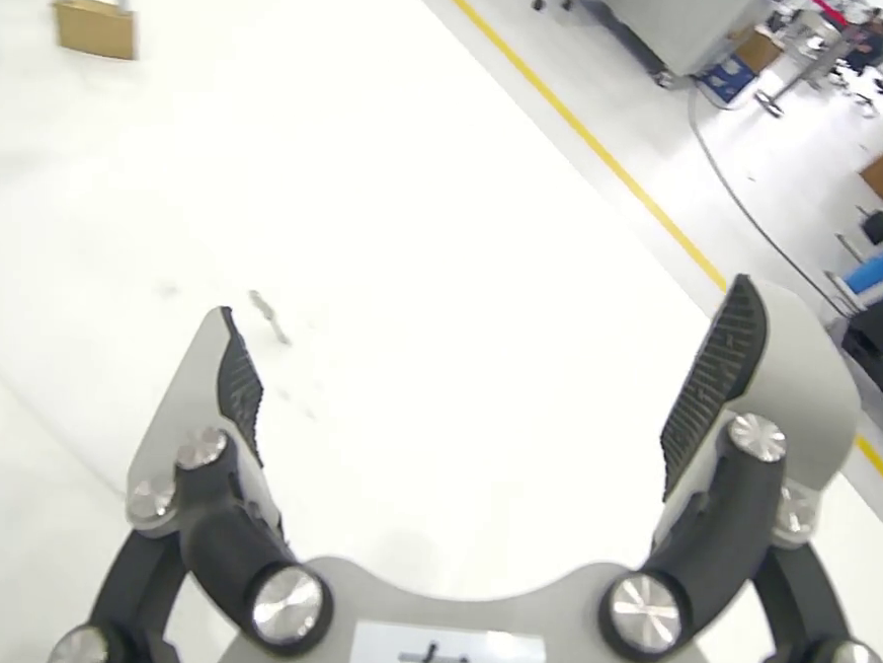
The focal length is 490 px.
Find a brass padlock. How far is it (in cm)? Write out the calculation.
Location: (89, 25)
Endpoints: (53, 7), (128, 7)
Size in pixels = 128 − 53 = 75 px
Actual size ≈ 4.3 cm
Depth = focal length × actual size ÷ size in pixels = 490 × 4.3 ÷ 75 = 28.1 cm
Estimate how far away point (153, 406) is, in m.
0.221
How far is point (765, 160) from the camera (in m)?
2.852
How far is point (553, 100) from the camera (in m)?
2.048
